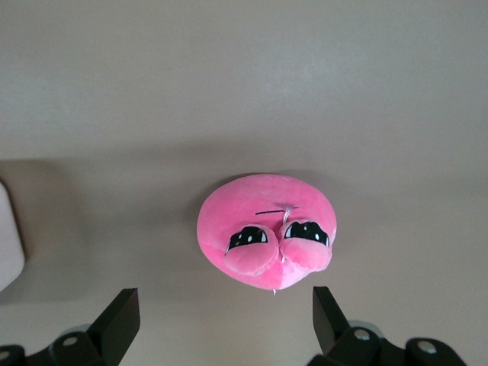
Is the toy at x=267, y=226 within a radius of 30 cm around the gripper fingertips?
yes
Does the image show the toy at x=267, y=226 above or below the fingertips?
above
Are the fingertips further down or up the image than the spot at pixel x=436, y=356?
up
